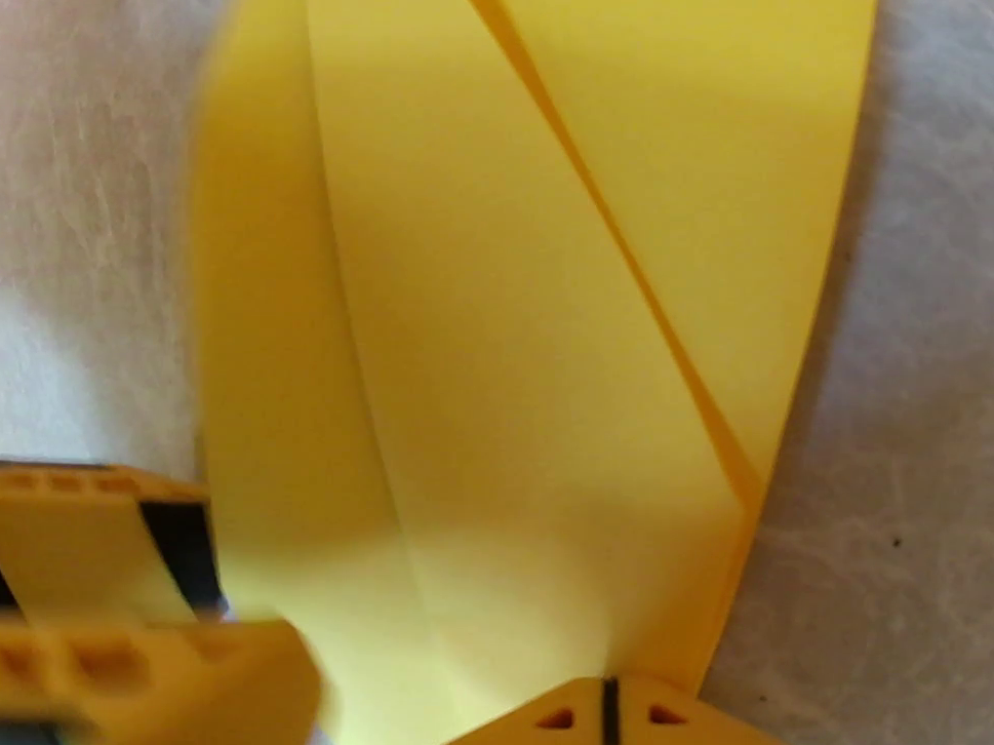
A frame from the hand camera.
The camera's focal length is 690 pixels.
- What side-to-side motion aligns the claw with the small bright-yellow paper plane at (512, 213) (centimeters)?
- Approximately 1.3 centimetres to the left.
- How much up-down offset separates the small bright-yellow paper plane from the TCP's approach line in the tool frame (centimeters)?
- 6.0 centimetres up in the wrist view.
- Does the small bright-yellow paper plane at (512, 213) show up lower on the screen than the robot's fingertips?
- No.
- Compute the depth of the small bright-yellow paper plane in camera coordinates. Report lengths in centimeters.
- The camera is 8.4 centimetres from the small bright-yellow paper plane.
